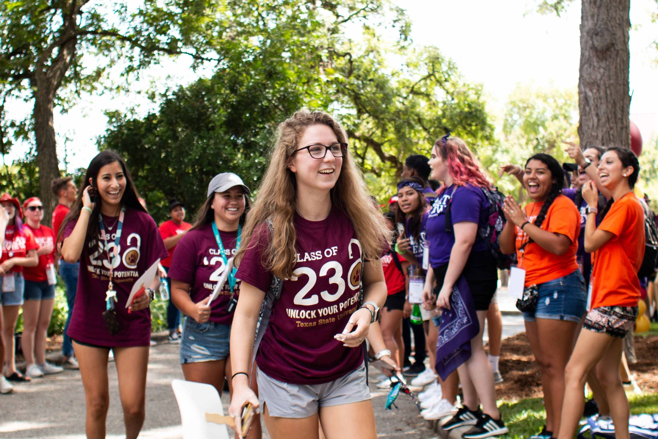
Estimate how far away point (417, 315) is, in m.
7.039
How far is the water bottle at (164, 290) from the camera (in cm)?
519.9
